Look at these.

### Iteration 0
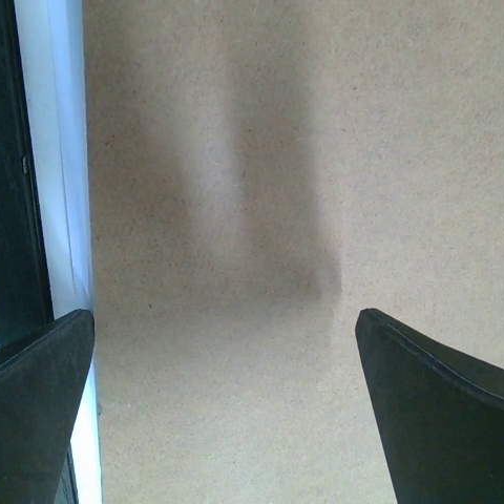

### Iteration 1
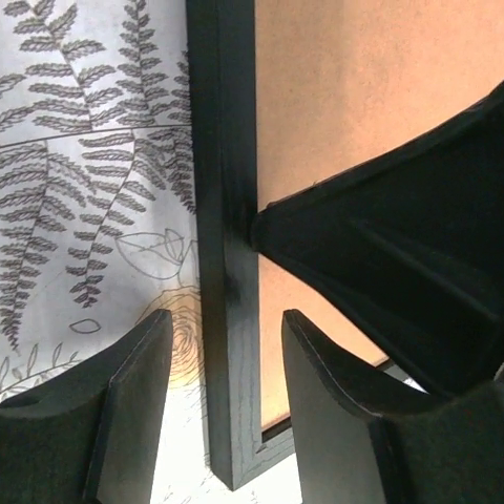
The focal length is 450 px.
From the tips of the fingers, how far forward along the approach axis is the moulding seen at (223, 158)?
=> About 29 mm along the axis.
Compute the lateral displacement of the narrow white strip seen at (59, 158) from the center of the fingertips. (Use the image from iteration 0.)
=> Just about 49 mm left.
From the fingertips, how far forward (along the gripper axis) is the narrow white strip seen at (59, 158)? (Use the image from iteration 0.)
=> Roughly 25 mm ahead of the tips.
